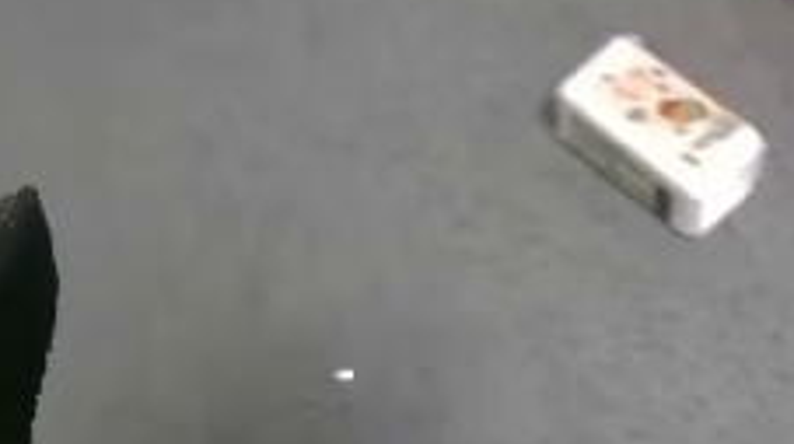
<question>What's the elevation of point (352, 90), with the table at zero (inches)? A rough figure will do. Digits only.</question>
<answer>0</answer>
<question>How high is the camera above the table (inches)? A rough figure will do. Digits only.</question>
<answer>17</answer>
